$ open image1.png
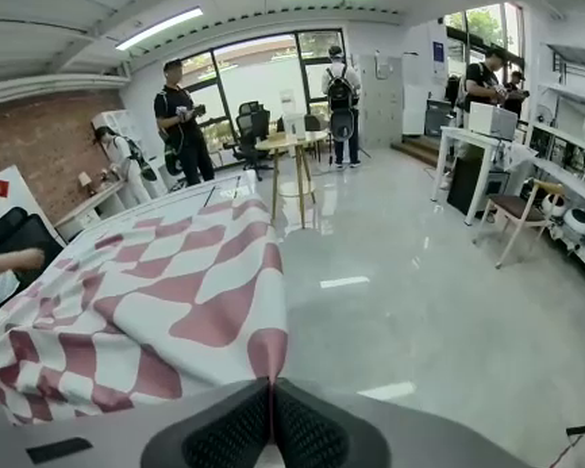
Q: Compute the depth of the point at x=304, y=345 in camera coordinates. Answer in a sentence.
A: The point at x=304, y=345 sits about 1.01 m away.
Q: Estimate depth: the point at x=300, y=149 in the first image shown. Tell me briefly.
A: 1.77 m, roughly.
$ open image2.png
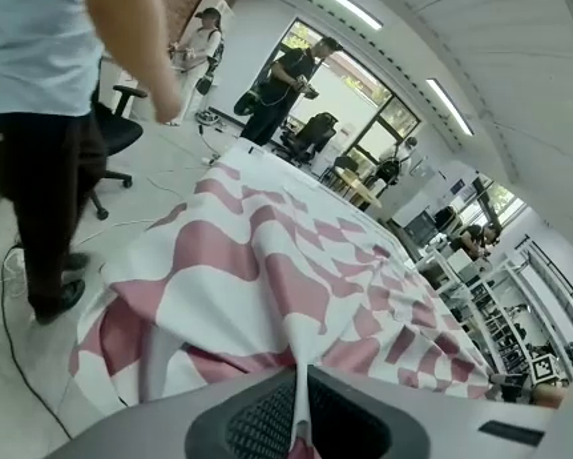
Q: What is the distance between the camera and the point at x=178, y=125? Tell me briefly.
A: 2.83 m, roughly.
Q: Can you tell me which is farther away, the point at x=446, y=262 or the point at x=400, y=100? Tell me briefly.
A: Looks like the point at x=400, y=100.
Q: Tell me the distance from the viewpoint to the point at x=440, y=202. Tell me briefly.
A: About 5.52 m.
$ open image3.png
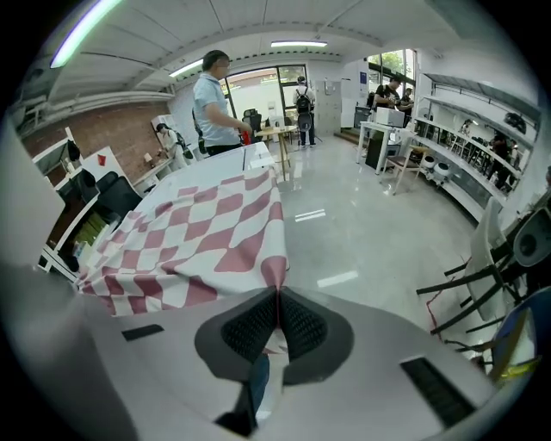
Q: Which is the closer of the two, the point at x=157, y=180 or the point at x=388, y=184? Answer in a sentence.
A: That would be the point at x=388, y=184.
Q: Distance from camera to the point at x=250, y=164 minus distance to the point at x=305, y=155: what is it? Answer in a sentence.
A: That's about -2.37 m.
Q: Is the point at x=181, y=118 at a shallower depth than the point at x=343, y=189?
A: no
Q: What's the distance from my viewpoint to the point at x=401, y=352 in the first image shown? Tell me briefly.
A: Roughly 0.90 m.
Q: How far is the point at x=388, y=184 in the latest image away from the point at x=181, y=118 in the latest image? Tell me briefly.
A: Straight line: 6.38 m.
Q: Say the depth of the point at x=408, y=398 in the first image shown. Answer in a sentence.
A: I'd estimate 0.70 m.
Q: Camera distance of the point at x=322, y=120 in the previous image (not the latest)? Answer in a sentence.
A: The camera is 3.13 m from the point at x=322, y=120 in the previous image (not the latest).
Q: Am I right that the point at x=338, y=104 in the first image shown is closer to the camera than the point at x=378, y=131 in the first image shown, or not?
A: yes
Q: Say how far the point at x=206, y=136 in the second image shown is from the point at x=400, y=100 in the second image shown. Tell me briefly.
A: Close to 4.67 m.
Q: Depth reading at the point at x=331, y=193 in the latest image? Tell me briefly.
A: Around 1.72 m.
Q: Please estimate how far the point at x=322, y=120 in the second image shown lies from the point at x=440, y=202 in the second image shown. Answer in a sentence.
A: My estimate is 4.95 m.
